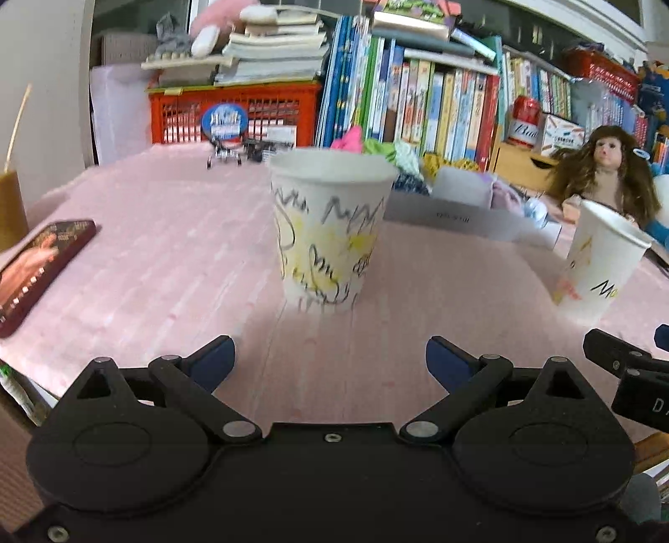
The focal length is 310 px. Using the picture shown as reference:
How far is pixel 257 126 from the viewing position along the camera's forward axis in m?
0.567

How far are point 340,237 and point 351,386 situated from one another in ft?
0.254

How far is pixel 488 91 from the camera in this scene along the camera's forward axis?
20.13 inches

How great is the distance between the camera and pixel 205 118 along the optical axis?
0.564 meters

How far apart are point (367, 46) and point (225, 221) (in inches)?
18.08

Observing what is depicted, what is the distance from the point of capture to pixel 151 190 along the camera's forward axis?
0.358m

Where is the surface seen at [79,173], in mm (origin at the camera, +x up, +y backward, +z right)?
(158, -397, -446)

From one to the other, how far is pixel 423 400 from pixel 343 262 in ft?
0.285

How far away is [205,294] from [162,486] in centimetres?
17.0

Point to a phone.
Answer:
(40, 267)

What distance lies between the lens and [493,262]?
0.274m

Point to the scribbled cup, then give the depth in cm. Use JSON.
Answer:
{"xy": [330, 228], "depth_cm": 15.9}

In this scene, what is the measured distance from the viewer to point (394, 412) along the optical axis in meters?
0.137

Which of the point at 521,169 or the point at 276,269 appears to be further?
the point at 521,169

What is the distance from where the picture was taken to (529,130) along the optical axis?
0.510 m

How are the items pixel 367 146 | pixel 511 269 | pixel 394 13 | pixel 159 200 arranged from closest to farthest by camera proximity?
pixel 511 269 → pixel 159 200 → pixel 367 146 → pixel 394 13

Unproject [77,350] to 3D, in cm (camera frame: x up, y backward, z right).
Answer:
(-5.3, -13.6, -15.5)

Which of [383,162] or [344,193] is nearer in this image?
[344,193]

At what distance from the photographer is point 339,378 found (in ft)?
0.504
